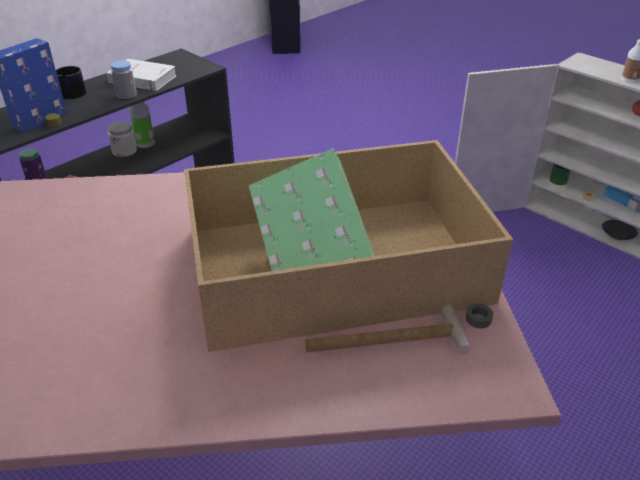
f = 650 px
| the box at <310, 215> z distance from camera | 4.4 ft. |
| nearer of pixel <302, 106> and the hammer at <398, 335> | The hammer at <398, 335>. |
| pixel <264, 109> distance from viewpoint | 12.4 ft. |
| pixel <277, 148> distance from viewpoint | 11.2 ft. |
